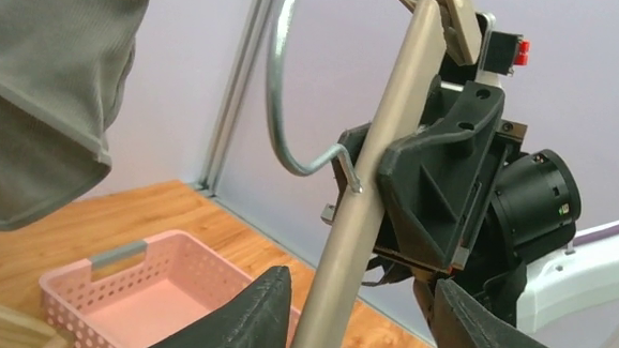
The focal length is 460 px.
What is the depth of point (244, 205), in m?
1.010
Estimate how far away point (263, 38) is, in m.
0.887
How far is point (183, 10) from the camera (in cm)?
73.5
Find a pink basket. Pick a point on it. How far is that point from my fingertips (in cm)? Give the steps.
Where the fingertips would meet: at (369, 286), depth ~ 14.9 cm
Pink basket: at (124, 309), depth ~ 59.9 cm
Ahead = object depth - fingertip depth = 59.9 - 14.9 = 45.0 cm
Right of the fingertips ~ -32.1 cm
Down from the fingertips ~ 8.8 cm
Total distance = sqrt(ahead**2 + right**2 + down**2) = sqrt(45.0**2 + (-32.1)**2 + 8.8**2) = 56.0 cm
